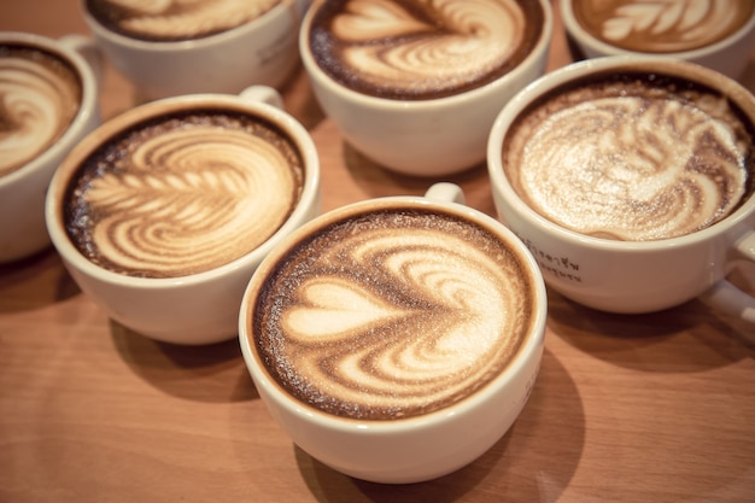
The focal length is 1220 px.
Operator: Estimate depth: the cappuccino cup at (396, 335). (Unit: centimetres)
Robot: 42.2
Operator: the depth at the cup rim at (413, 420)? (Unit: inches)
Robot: 15.1
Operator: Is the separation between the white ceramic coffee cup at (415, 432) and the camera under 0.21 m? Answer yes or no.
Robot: No.
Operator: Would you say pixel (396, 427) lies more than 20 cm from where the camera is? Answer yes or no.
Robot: Yes.
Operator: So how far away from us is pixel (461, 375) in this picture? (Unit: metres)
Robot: 0.403
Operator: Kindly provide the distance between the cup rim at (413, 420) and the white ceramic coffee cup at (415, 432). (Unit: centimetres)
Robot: 0.4
